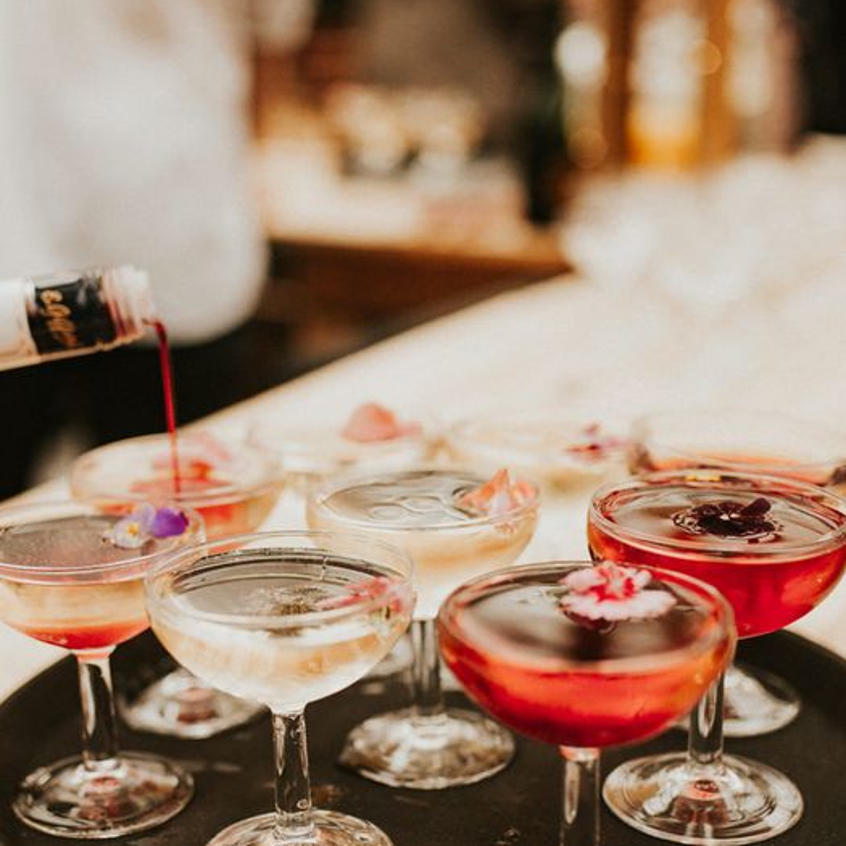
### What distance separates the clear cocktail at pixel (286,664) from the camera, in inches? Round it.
28 in.

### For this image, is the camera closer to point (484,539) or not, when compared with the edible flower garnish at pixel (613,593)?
No.

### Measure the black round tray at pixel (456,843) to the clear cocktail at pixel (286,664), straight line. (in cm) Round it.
11 cm.

